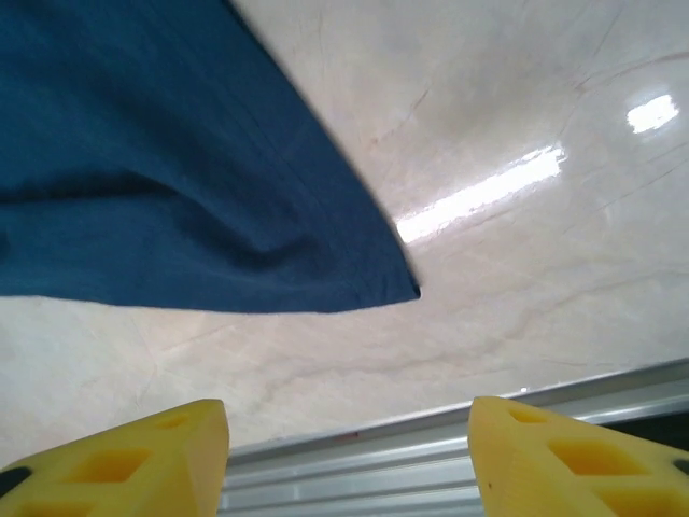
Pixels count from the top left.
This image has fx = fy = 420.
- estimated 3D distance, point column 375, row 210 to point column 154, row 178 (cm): 9.3
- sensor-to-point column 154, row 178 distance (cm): 17.6
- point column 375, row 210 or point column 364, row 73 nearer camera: point column 364, row 73
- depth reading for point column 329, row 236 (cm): 17.2
